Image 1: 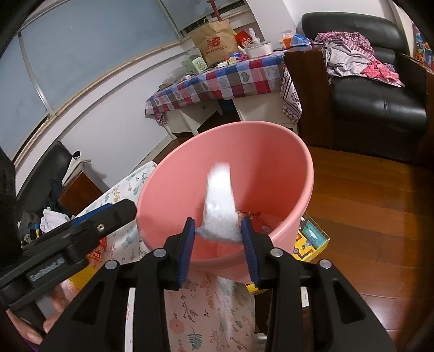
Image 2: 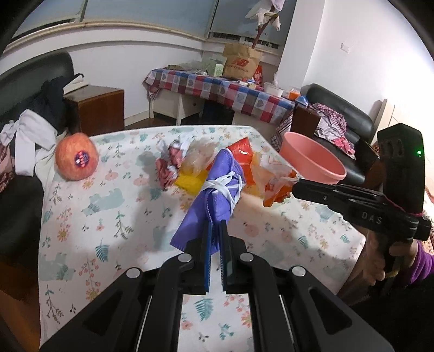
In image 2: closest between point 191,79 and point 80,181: point 80,181
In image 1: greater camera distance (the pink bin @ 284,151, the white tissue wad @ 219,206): pink bin
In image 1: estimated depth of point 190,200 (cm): 29.0
